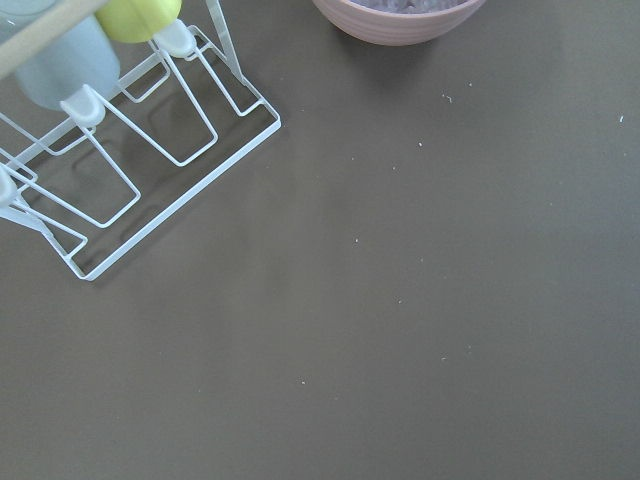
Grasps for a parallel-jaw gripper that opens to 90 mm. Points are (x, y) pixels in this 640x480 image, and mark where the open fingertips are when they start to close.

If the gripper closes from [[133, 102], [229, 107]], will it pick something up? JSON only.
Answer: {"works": false, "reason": "misses"}

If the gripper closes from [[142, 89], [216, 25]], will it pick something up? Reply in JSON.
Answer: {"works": true}

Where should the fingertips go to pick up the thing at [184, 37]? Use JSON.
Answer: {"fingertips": [[155, 79], [217, 51]]}

